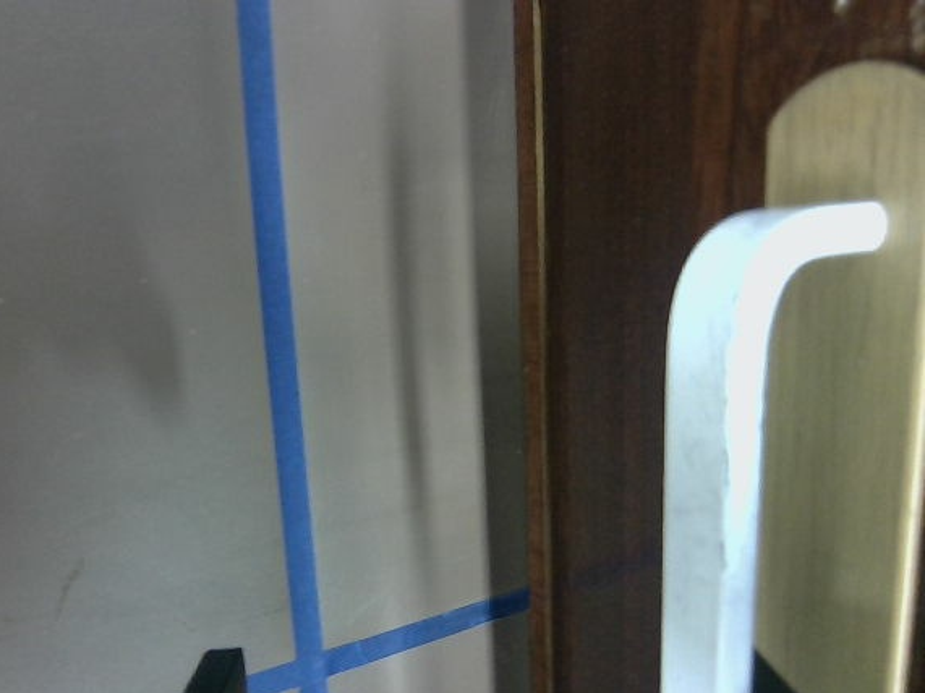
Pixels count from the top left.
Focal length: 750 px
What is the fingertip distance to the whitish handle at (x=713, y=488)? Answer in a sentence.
Distance is 6.8 cm.
